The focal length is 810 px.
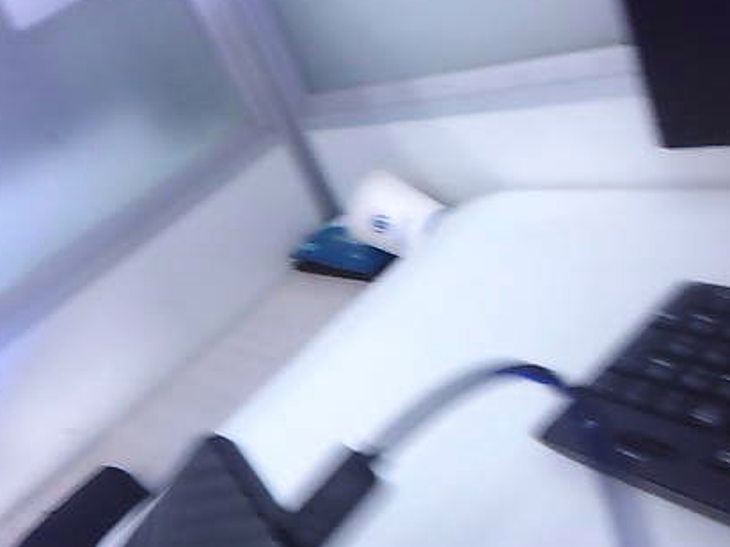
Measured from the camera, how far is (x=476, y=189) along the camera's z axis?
2.436 ft

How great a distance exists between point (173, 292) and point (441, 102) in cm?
31.3

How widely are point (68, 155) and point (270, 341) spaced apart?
253 mm

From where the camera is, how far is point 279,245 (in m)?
0.872

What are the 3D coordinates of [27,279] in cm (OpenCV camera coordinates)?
(-30.0, 0.5, 70.7)

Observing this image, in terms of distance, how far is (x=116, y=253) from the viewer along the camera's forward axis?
2.440 feet

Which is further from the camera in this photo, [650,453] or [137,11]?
[137,11]

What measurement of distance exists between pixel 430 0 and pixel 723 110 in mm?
294

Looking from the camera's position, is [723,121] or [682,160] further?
[682,160]

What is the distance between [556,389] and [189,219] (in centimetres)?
45.4

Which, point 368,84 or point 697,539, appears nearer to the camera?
point 697,539

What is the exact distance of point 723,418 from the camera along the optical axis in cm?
37.3

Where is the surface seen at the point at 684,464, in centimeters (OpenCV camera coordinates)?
(14.1, 8.5, 36.2)

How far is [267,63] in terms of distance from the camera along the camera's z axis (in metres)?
0.825

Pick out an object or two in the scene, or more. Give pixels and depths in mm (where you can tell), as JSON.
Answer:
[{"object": "small white roll", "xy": [389, 212], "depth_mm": 747}, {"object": "data cable", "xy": [439, 395]}]

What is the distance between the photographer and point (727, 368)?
39.7 centimetres

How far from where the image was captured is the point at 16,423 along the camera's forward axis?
0.688m

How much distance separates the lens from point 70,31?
71.7 centimetres
